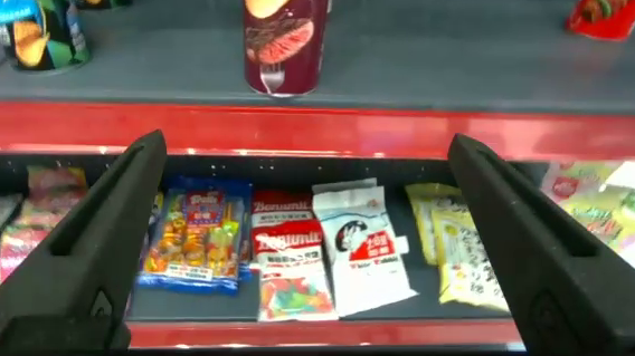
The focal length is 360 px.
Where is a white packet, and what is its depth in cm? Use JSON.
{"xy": [370, 282], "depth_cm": 60.6}
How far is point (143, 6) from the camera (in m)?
0.443
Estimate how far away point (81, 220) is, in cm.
8.6
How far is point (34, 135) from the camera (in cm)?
29.0
